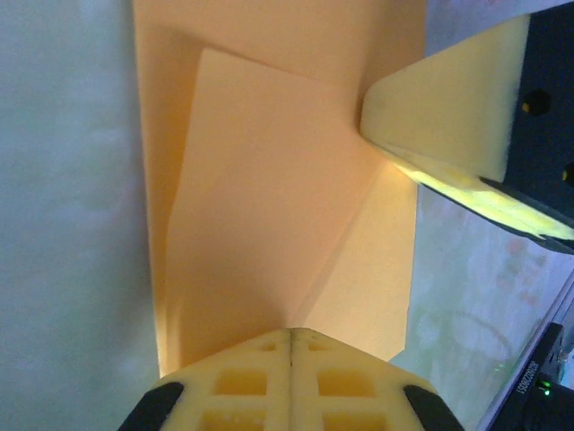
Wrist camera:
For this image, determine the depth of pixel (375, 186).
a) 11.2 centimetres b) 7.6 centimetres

a

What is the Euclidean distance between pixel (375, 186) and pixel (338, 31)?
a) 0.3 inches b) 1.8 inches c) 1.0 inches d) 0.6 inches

b

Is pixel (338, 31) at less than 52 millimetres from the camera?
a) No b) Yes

a

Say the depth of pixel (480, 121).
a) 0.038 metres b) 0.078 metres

b

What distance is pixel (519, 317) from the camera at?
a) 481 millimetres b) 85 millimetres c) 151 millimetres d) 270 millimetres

d

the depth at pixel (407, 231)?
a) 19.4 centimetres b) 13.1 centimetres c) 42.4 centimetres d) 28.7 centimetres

b

